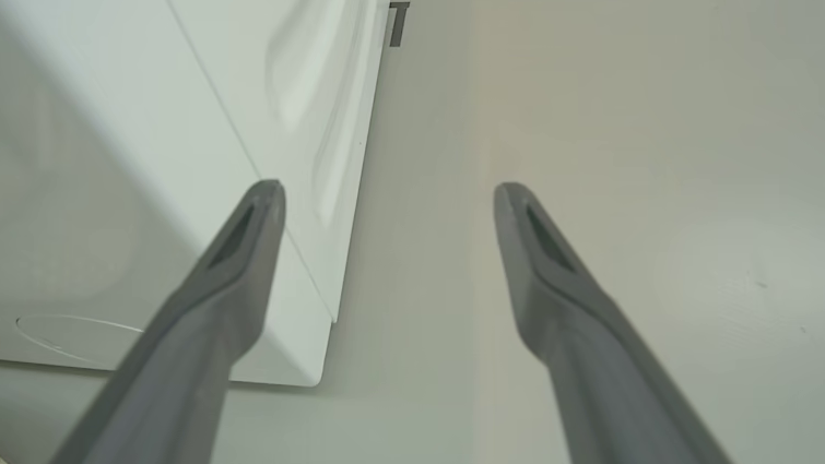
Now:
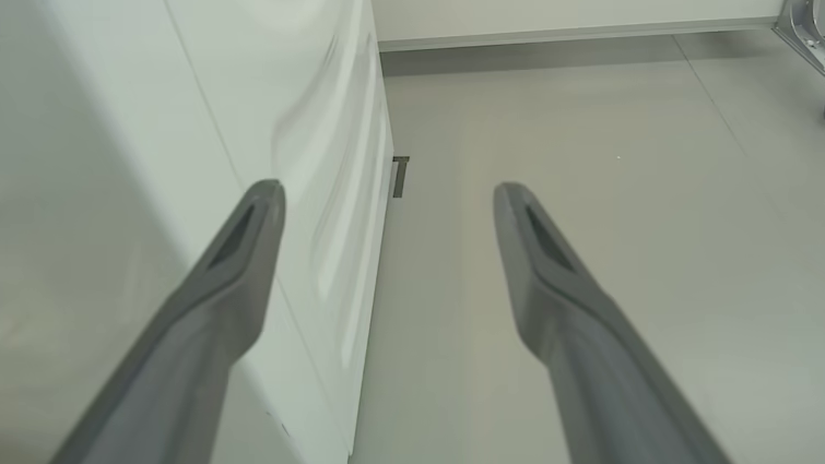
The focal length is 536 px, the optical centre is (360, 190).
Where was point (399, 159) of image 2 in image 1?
[397, 6]
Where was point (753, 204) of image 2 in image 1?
[818, 48]
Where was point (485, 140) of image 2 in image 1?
out of view
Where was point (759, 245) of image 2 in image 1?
[824, 93]
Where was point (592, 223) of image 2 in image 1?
[625, 70]
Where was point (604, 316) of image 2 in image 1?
on the gripper
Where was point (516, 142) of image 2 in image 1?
out of view
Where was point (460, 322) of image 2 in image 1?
[465, 181]
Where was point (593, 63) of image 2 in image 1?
out of view
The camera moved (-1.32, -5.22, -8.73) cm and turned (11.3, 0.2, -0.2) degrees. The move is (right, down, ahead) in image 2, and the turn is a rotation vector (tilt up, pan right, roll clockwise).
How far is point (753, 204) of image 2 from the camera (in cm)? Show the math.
Same point in image 1: (818, 48)
Lens distortion: too large to triangulate
Depth ≈ 61.2 cm
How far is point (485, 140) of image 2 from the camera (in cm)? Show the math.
Same point in image 1: out of view, so can't triangulate
Depth ≈ 79.8 cm
